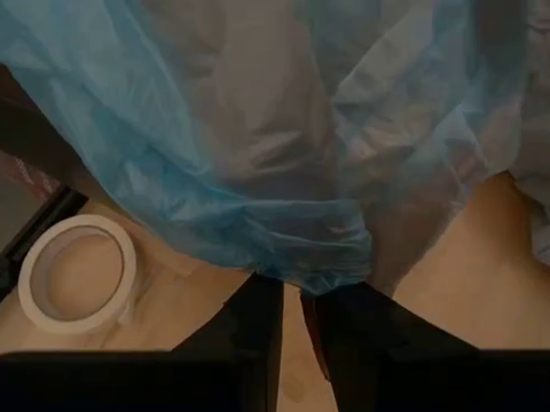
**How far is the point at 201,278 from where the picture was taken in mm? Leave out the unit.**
313

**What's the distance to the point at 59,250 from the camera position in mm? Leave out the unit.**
324

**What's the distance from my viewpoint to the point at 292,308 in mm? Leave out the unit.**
300

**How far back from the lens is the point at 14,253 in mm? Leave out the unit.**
312

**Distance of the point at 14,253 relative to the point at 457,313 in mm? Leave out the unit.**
372

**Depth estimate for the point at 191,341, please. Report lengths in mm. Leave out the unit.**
61

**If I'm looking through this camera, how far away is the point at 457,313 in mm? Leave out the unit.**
293

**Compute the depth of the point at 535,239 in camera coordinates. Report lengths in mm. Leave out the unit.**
286

